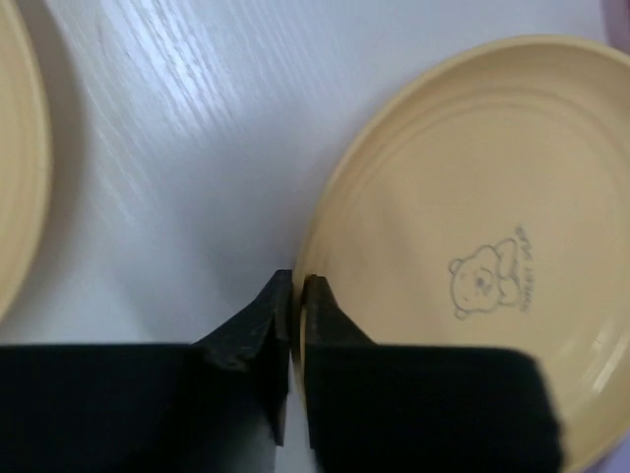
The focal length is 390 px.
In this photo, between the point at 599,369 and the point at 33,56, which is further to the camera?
the point at 599,369

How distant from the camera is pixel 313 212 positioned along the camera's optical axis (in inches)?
6.17

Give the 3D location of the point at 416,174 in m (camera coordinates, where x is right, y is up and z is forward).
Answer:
(0.040, 0.026, 0.152)

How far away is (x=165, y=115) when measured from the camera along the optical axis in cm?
13.7

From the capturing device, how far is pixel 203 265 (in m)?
0.151

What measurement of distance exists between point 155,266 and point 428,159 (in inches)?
4.48

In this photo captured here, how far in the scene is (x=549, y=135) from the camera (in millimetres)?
160

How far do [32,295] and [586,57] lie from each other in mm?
220

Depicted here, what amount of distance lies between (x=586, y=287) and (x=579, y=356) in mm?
35

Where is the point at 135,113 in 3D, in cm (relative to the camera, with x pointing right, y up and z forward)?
(-6.3, 4.4, 13.5)

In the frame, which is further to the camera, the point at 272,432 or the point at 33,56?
the point at 33,56

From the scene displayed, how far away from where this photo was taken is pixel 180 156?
141 millimetres

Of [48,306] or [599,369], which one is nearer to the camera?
[48,306]

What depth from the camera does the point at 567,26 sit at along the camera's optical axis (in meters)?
0.165

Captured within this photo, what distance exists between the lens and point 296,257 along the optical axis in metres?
0.160

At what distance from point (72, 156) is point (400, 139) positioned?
0.118 meters

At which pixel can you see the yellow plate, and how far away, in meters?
(472,236), 0.163 meters

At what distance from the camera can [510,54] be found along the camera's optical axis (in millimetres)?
138
